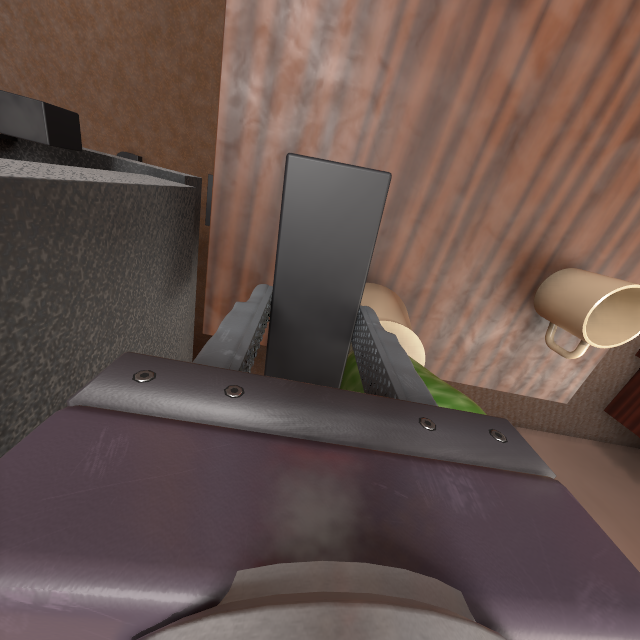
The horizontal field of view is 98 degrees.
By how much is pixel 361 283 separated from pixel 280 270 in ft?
0.159

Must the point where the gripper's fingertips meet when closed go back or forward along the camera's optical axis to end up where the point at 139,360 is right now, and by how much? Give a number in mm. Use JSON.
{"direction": "back", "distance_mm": 117}

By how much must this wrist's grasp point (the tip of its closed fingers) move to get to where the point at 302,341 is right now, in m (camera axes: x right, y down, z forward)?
(-0.007, 0.020, -0.006)

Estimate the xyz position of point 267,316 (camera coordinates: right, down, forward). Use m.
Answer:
(-0.033, -0.002, 0.171)

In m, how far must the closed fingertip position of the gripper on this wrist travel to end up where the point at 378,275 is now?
0.262

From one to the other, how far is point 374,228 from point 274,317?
0.079 metres

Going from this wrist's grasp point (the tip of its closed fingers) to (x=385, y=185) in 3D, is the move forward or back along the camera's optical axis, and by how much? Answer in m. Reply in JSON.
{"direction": "back", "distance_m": 0.044}

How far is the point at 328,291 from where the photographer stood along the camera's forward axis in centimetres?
16.5

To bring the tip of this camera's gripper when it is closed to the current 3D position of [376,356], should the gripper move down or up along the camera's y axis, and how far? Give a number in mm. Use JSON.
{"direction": "down", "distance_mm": 23}

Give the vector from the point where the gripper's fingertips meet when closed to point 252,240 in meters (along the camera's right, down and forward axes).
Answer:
(-0.093, -0.109, 0.211)

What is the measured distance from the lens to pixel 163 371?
67mm

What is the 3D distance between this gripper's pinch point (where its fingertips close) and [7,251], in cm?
24.1

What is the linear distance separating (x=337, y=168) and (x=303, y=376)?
129mm

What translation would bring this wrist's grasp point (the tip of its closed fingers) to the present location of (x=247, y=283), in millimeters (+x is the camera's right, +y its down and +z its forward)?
(-107, -51, 238)

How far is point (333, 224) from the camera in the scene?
14.9 centimetres

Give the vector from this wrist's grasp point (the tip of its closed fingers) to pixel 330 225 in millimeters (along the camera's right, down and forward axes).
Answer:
(10, -46, -36)

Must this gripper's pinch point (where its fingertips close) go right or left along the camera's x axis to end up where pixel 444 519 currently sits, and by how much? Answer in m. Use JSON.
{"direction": "right", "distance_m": 0.027}

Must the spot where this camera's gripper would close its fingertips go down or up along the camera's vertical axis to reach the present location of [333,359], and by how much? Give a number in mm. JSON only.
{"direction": "down", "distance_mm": 32}

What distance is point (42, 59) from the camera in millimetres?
907

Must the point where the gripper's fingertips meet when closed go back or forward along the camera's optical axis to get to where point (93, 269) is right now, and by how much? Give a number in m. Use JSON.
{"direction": "forward", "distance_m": 0.117}
